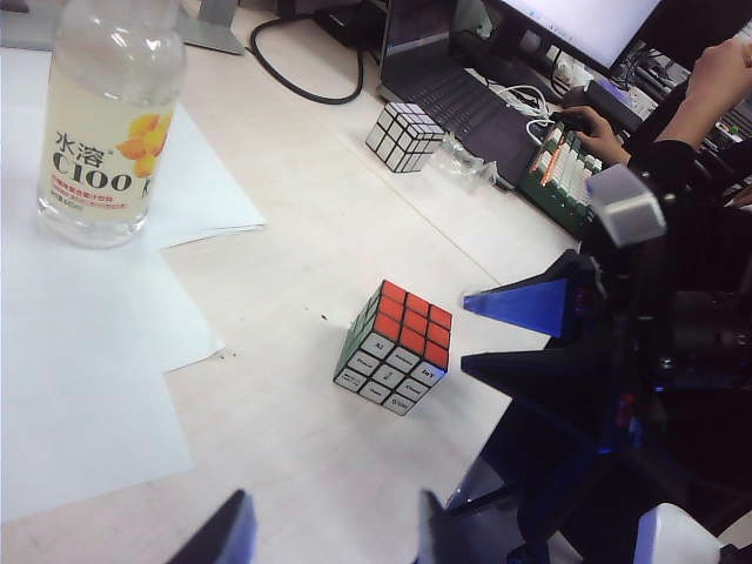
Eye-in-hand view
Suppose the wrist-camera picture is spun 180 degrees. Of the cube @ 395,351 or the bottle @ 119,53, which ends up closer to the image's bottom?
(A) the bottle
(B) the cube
(A) the bottle
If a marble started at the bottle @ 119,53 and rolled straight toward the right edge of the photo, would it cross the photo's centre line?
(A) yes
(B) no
(A) yes
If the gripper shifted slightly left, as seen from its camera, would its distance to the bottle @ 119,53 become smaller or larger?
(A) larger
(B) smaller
(B) smaller
